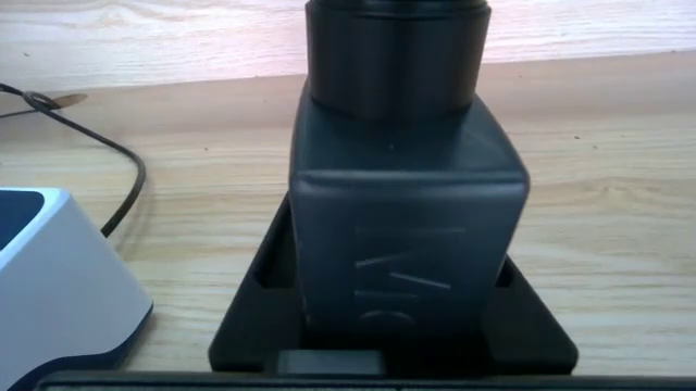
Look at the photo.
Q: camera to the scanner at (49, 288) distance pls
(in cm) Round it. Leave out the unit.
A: 11
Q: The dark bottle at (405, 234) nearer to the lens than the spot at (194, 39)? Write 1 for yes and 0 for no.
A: 1
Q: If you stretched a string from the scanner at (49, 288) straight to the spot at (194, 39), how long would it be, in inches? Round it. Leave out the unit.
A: 14
